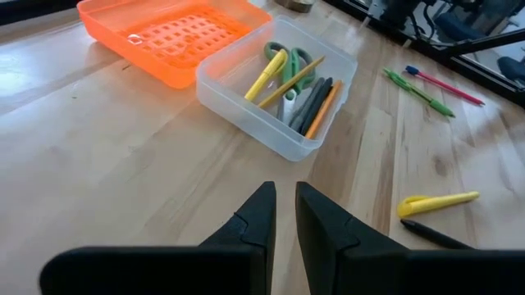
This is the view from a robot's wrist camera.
Splitting the photo into two halves along a vertical line through the gripper, is the black pen at (414, 226) found in the right or left part? Format: JSON
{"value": "right"}

Using top-left origin pixel coordinates, which of the black pen at (414, 226) or the green pen at (399, 81) has the minimum vertical coordinate? Format: JSON
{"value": "the green pen"}

